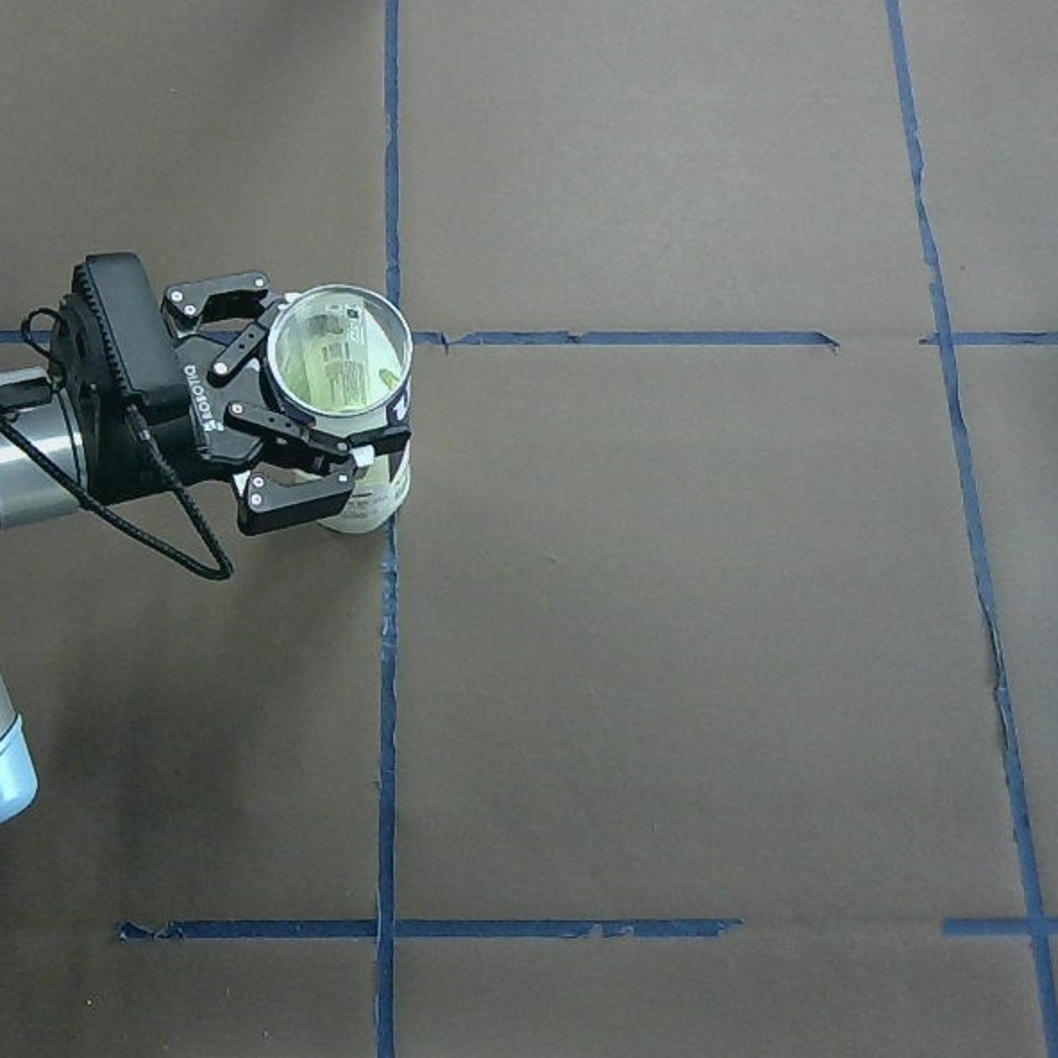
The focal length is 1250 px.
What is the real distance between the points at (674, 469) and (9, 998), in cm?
53.7
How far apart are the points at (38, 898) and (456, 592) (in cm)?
32.1
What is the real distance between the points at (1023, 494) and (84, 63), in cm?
76.5
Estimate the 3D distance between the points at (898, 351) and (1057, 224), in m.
0.171
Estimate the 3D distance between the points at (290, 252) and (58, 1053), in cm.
55.3
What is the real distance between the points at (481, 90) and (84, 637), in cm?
51.3
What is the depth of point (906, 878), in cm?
76.7
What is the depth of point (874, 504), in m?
0.858
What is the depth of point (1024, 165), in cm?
95.0
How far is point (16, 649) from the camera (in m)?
0.817
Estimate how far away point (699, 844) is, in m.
0.778
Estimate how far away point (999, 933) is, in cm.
75.7
